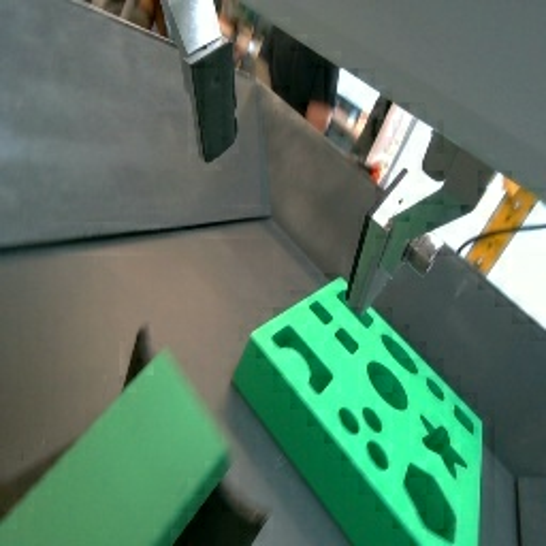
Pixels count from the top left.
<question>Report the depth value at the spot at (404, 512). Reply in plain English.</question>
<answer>Relative to the camera, the spot at (404, 512) sits at a depth of 26.1 centimeters.</answer>
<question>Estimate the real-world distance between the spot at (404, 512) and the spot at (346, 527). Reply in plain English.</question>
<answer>A straight line from the spot at (404, 512) to the spot at (346, 527) would be 5.0 centimeters long.</answer>
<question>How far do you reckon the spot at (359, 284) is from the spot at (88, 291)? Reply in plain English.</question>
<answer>Taking depth into account, the spot at (359, 284) and the spot at (88, 291) are 29.4 centimeters apart.</answer>
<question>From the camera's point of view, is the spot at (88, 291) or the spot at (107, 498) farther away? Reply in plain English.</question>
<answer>Of the spot at (107, 498) and the spot at (88, 291), the more distant from the viewpoint is the spot at (88, 291).</answer>
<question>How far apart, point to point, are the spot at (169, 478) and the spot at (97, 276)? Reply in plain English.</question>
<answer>The segment joining the spot at (169, 478) and the spot at (97, 276) has a length of 23.0 centimeters.</answer>
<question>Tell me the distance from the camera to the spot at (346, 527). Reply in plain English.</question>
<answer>Along the camera's viewing axis, the spot at (346, 527) is 28.2 centimeters out.</answer>
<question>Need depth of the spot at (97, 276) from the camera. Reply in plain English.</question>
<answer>The spot at (97, 276) has a depth from the camera of 34.0 centimeters.</answer>
